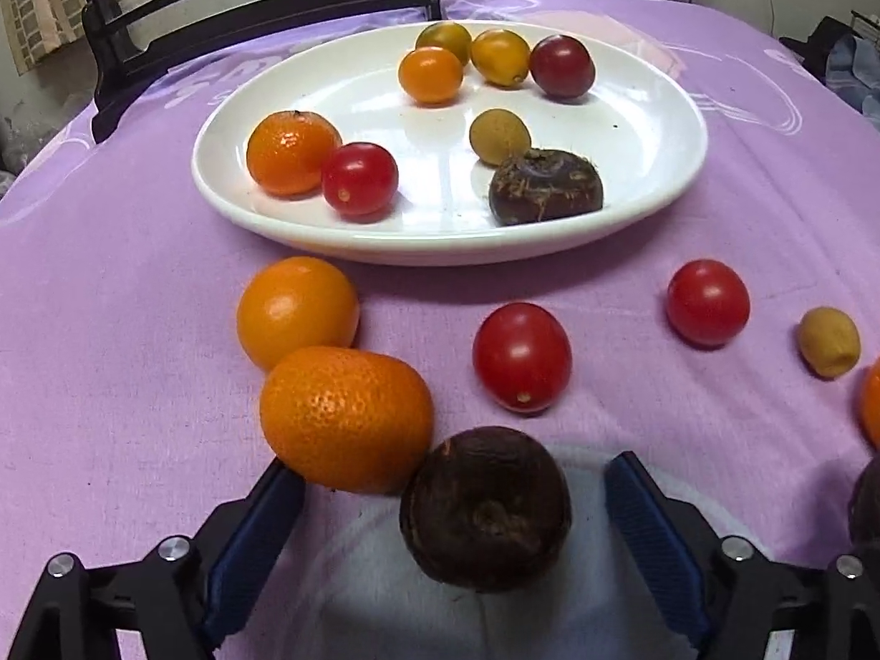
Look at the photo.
When a scanner sweeps this picture from top to bottom, does it reach the red tomato at <523, 352> earlier than the dark wrinkled fruit at <487, 507>?
Yes.
When handing tools across in bottom-to-top image order, which of the dark wrinkled fruit at <487, 507> or the red tomato at <523, 352> passes over first?
The dark wrinkled fruit.
